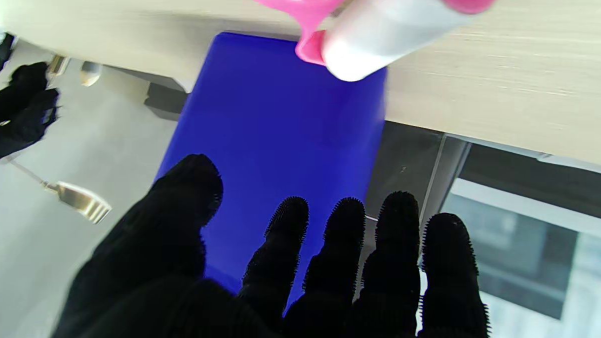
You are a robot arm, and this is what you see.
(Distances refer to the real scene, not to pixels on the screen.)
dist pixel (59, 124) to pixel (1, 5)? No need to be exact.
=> My estimate is 37 centimeters.
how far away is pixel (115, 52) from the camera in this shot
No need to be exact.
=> The camera is 52 centimeters from pixel (115, 52).
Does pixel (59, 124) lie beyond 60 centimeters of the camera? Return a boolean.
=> true
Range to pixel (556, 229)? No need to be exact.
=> Close to 37 centimeters.
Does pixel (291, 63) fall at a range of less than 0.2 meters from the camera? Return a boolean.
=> false
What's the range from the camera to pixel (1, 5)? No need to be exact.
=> Somewhere near 45 centimeters.
